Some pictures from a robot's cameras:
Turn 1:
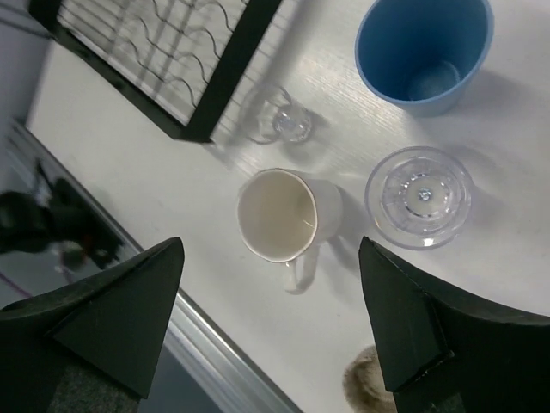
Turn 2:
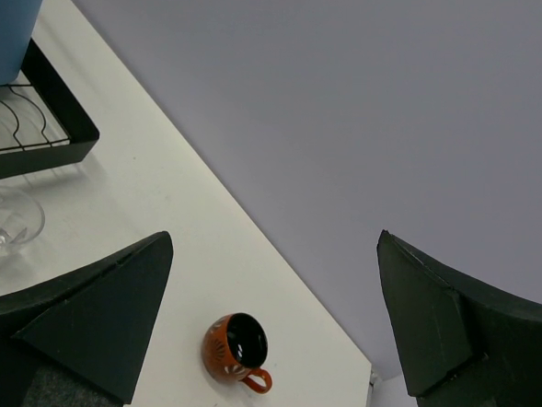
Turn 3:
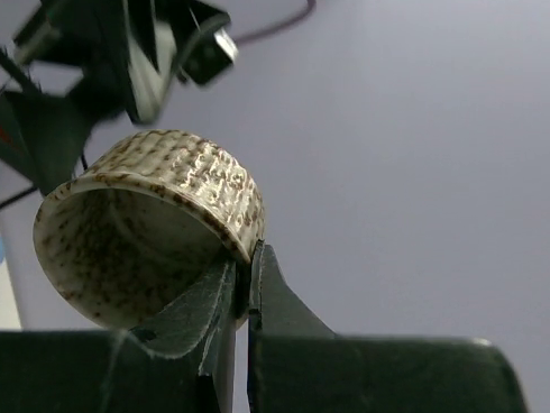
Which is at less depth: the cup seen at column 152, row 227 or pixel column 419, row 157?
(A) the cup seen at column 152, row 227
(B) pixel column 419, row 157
A
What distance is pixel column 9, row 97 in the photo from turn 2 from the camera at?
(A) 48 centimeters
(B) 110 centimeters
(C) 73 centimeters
A
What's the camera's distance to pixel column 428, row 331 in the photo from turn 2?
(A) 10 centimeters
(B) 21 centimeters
A
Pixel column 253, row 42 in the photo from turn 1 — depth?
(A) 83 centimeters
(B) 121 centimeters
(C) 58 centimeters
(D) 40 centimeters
D
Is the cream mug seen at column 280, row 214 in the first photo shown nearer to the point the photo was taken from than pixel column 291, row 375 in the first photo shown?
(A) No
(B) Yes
B
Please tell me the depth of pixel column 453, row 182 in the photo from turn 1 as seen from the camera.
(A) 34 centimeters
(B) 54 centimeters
A
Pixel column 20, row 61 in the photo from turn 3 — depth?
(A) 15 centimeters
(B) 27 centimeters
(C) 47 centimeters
B
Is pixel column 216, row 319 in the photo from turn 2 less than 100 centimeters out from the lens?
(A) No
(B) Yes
B
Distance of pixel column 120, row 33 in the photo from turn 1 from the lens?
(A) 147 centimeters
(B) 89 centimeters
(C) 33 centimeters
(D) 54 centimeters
D
